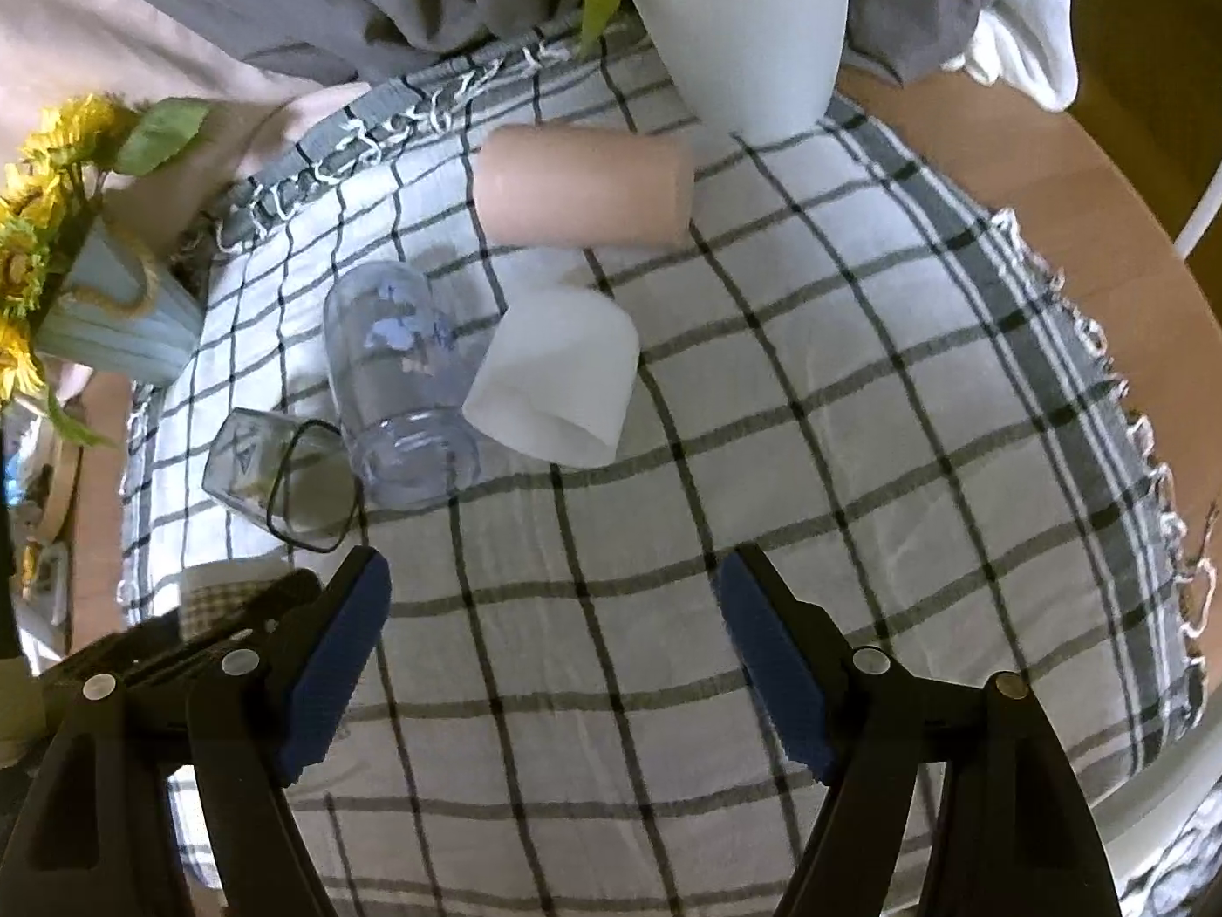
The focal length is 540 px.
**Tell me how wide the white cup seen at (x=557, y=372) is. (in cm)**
about 6.1 cm

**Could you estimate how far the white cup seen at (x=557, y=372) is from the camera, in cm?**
about 20.6 cm

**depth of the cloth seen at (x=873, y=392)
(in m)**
about 0.215 m

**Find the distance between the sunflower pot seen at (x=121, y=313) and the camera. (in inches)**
about 13.3 in

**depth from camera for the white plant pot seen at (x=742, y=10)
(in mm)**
about 202 mm

